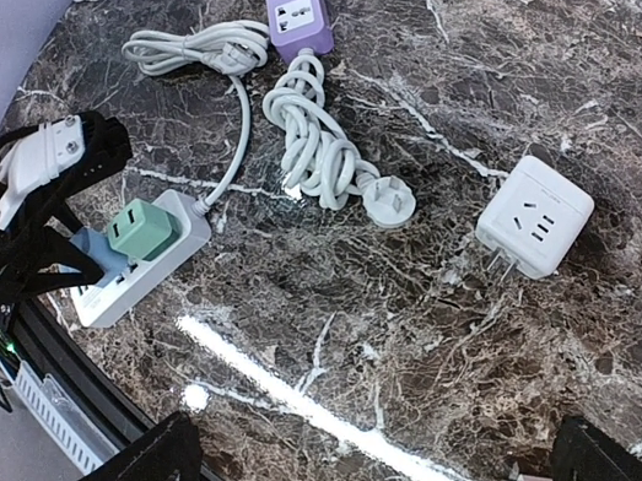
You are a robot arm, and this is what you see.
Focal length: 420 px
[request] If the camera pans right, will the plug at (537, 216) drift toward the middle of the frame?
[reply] yes
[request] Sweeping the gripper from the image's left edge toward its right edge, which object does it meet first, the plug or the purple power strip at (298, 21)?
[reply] the purple power strip
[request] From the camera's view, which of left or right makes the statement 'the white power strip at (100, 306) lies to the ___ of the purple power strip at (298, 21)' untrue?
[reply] right
